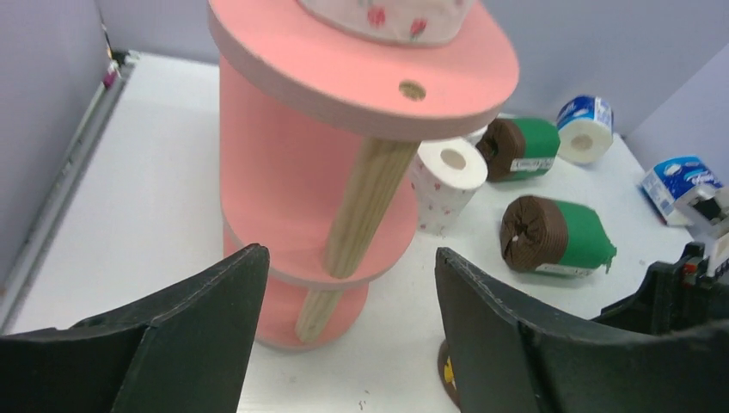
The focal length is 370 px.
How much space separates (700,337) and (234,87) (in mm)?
417

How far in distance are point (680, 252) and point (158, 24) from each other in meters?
1.068

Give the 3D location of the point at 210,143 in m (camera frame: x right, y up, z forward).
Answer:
(-0.243, 0.108, 0.591)

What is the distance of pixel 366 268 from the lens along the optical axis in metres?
0.301

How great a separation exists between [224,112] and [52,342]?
353 millimetres

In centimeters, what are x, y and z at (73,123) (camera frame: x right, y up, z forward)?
(-44.7, 13.6, 56.8)

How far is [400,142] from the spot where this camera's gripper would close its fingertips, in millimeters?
63

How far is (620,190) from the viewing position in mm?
798

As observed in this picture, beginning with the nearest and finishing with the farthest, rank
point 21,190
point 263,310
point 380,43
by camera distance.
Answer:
1. point 380,43
2. point 263,310
3. point 21,190

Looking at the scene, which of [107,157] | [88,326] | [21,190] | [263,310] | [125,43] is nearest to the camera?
[88,326]

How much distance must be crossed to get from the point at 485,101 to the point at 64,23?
2.076ft

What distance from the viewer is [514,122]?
2.158ft

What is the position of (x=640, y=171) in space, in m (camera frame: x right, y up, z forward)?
(0.655, 0.093, 0.864)

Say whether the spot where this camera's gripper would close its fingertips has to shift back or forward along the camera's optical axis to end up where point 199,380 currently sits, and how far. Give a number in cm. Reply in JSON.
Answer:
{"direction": "back", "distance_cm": 5.8}

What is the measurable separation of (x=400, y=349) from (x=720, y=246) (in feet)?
1.086

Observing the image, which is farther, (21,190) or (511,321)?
(21,190)

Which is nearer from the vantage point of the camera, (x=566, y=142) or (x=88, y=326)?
(x=88, y=326)

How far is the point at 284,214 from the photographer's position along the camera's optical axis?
316mm

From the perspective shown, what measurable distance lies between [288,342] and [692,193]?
40.4 centimetres

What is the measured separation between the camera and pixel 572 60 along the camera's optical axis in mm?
772

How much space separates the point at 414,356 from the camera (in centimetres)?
46.9

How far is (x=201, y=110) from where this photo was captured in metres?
0.627

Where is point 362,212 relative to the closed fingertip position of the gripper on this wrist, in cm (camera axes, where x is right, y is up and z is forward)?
(0.5, 1.6, 7.4)

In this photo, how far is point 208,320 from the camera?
0.096 metres

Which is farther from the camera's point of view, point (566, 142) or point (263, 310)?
point (566, 142)

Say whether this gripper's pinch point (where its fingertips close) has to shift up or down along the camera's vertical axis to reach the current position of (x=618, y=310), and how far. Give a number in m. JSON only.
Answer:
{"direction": "down", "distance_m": 0.070}

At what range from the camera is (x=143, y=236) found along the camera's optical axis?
1.558 ft
